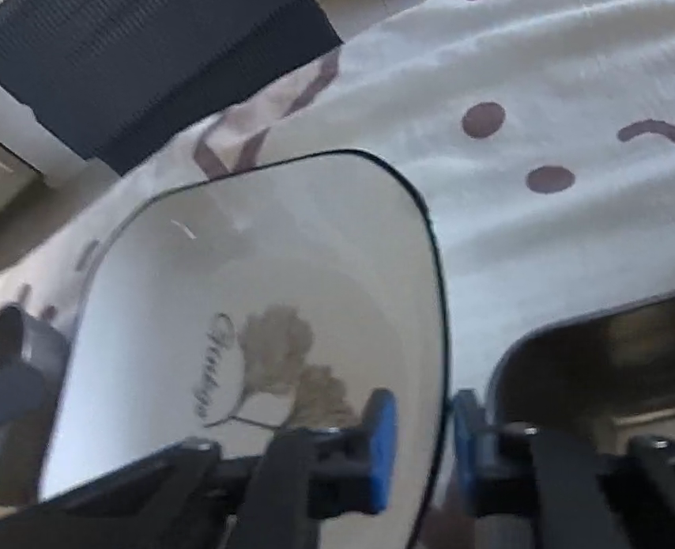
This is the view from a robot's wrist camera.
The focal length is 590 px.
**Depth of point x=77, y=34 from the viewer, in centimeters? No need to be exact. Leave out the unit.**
62

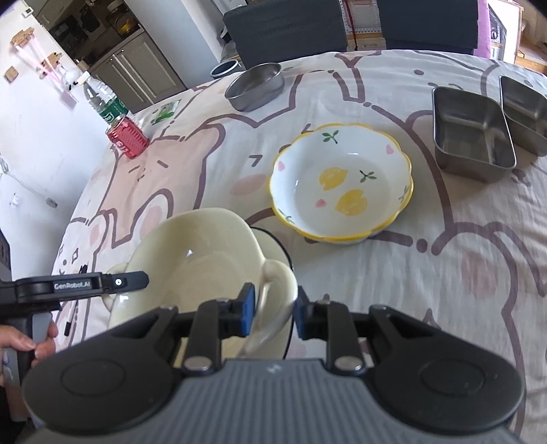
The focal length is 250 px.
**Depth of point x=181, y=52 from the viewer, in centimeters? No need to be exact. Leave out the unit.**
169

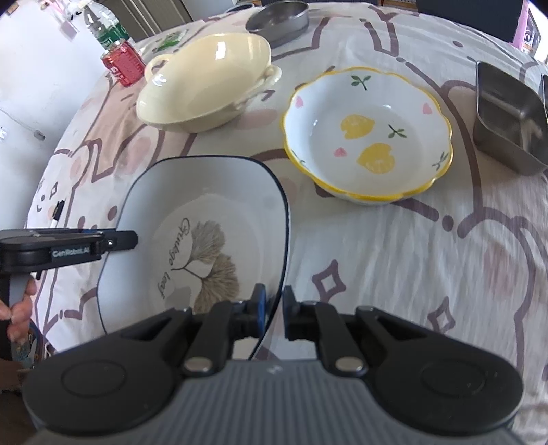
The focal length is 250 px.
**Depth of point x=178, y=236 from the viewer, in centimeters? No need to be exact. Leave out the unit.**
21

